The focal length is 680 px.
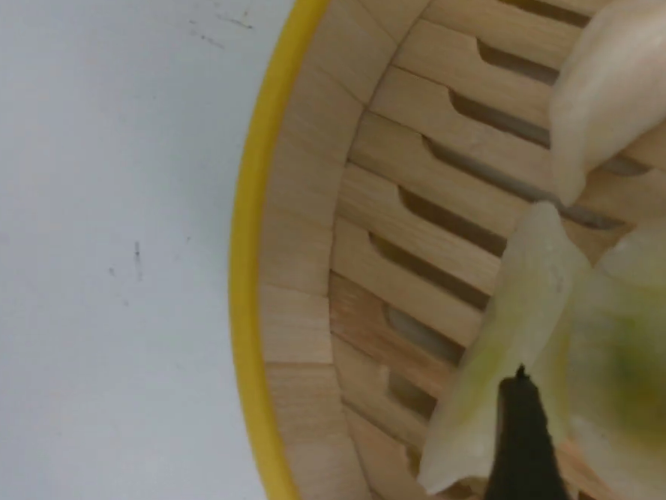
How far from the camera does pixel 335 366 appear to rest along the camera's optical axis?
0.188 metres

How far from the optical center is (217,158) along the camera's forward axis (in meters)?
0.266

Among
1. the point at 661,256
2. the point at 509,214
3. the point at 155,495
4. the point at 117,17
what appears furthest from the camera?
the point at 117,17

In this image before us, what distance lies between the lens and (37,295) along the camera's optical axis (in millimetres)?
315

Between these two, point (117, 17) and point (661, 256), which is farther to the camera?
point (117, 17)

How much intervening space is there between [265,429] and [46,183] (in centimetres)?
21.1

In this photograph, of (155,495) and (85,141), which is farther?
(85,141)

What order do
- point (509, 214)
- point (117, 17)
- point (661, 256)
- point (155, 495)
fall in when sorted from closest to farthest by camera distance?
point (661, 256) → point (509, 214) → point (155, 495) → point (117, 17)

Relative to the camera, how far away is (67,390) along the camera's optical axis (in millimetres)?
295

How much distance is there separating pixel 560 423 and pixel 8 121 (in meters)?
0.305

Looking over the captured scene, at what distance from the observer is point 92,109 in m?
0.311

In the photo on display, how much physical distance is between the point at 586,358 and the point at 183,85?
20.2 cm

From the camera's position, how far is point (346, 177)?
19.1 centimetres

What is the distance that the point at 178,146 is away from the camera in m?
0.279

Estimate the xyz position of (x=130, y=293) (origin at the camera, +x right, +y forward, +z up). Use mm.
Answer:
(-81, 282, -18)

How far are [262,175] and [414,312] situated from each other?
5.3 centimetres

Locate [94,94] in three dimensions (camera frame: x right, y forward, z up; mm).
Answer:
(-104, 312, 68)

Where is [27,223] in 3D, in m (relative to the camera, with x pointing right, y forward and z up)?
(-0.139, 0.326, 0.012)

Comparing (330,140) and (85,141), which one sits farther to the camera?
(85,141)

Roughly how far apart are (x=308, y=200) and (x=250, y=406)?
2.20 inches

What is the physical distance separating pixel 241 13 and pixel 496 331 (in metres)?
0.177

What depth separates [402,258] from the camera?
0.180 metres

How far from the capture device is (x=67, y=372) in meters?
0.296
